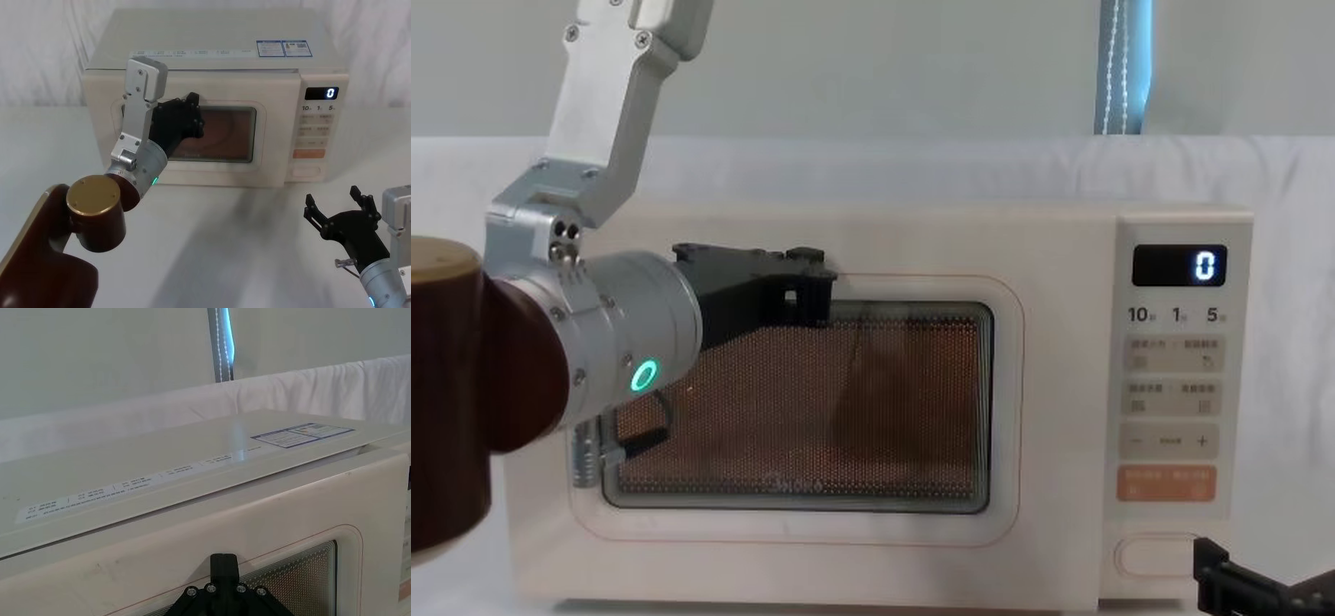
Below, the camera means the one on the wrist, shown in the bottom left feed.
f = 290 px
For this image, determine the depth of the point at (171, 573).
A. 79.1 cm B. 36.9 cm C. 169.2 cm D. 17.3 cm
D
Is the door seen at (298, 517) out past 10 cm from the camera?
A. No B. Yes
B
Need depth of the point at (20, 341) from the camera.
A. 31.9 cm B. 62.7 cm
B
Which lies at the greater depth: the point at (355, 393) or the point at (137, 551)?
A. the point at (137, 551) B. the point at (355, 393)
B
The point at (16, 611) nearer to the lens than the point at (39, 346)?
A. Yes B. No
A
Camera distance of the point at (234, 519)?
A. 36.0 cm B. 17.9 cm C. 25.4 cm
B
